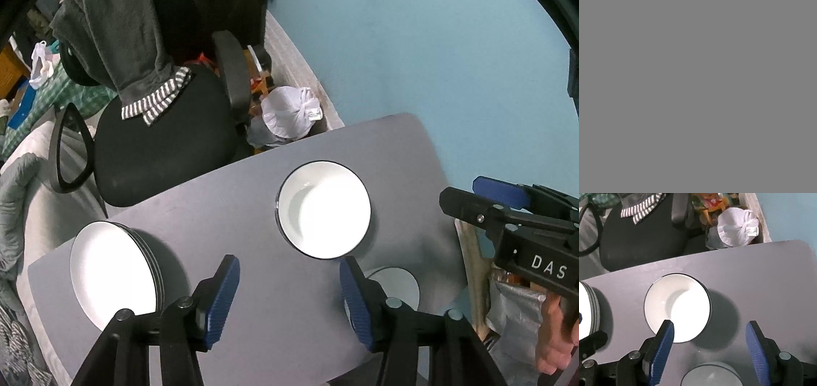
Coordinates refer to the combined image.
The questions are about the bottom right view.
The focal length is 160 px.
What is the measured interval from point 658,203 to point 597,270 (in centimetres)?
74.4

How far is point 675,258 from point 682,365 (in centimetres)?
22.1

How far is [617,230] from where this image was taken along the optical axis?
64.1cm

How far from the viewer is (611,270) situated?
0.66 m

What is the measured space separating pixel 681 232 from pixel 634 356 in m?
0.55

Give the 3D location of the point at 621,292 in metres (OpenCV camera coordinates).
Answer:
(-0.180, 0.007, 0.348)

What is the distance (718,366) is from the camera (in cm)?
23.0

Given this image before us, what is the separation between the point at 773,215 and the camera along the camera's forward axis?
0.45 metres

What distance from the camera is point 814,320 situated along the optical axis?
0.25 metres

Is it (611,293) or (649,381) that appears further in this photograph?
(611,293)

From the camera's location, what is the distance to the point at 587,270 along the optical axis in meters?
0.93

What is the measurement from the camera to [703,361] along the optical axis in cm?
29.0

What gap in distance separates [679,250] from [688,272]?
289mm

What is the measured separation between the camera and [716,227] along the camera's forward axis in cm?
71.9

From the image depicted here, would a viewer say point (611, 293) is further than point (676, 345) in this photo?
Yes

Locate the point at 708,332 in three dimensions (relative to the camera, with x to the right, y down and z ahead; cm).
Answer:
(1.9, 8.0, 29.5)

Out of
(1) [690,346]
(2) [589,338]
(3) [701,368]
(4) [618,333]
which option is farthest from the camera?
(4) [618,333]

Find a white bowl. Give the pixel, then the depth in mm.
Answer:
(713, 384), 244 mm
